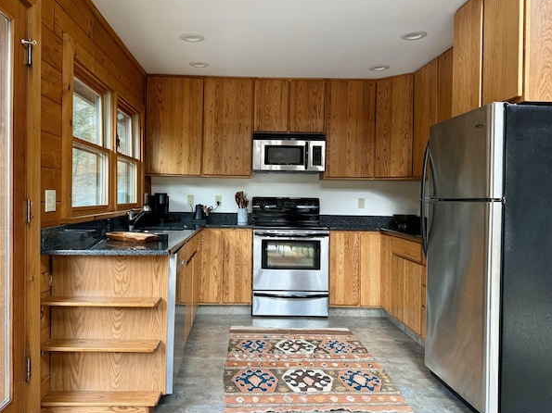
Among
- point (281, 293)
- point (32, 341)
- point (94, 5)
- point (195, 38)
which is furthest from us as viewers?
point (281, 293)

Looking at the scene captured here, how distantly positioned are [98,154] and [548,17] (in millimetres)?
2766

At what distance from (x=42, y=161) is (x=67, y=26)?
0.80 meters

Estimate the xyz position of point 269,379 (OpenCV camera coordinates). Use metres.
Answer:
(-0.04, 1.07, 2.47)

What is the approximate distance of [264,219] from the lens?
4226mm

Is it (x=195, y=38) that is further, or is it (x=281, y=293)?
(x=281, y=293)

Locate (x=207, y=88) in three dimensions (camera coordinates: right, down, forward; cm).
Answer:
(-68, -118, 392)

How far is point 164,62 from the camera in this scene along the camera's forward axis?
3.52 m

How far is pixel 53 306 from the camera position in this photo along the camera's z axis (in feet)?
6.40

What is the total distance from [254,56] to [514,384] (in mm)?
2862

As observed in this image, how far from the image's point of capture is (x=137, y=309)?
2051mm

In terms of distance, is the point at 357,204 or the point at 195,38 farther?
the point at 357,204

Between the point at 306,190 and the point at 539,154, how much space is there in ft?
8.63

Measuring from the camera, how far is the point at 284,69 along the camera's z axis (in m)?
3.67

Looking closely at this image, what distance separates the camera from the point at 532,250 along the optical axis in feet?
6.10

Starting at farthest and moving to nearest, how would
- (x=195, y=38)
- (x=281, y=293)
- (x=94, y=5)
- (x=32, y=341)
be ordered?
1. (x=281, y=293)
2. (x=195, y=38)
3. (x=94, y=5)
4. (x=32, y=341)

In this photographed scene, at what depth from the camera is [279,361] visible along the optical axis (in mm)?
2722

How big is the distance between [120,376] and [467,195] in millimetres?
1994

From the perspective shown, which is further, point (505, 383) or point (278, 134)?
point (278, 134)

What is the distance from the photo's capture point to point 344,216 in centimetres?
433

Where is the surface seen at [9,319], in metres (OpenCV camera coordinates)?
(-1.14, 0.49, 1.71)

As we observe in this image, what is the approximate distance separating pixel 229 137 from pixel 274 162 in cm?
51

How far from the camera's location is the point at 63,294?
2.03m
